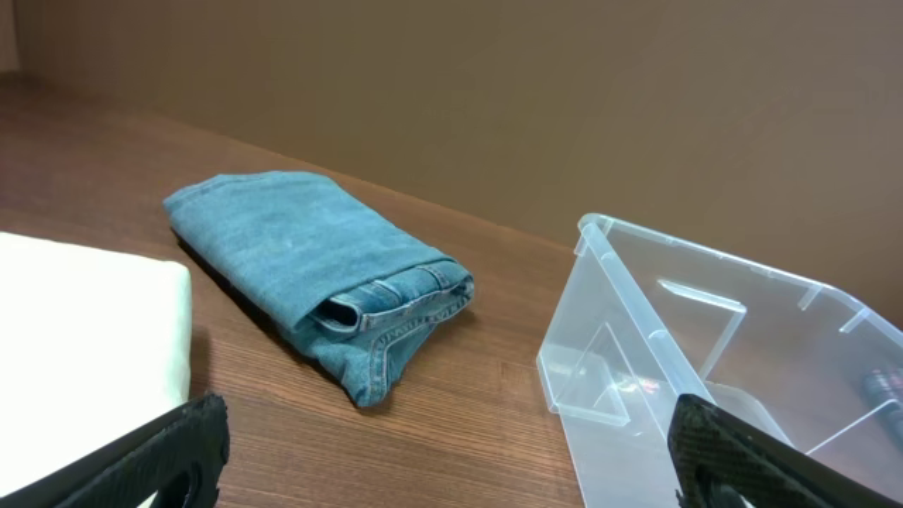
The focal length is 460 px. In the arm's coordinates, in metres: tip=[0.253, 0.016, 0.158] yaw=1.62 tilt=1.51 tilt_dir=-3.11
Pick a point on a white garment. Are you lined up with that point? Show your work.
White garment: pixel (95, 304)
Where the gripper would land if lowered straight down: below the picture
Error right in the picture ≈ -0.151 m
Error up in the picture ≈ 0.121 m
Picture right, in the arm's axes = (cos(yaw), sin(yaw)) = (cos(1.62), sin(1.62)) = (-0.049, 0.999)
Picture up, in the arm's axes = (-sin(yaw), cos(yaw)) = (-0.999, -0.049)
Move = error right × picture right + error up × picture up = -0.151 × (-0.049, 0.999) + 0.121 × (-0.999, -0.049) = (-0.113, -0.157) m
Target = tip + move = (0.253, 0.016) + (-0.113, -0.157) = (0.140, -0.141) m
Length of the move = √((-0.113)² + (-0.157)²) = 0.193 m
Lined up (within 0.02 m)? 0.193 ≥ 0.02, so no
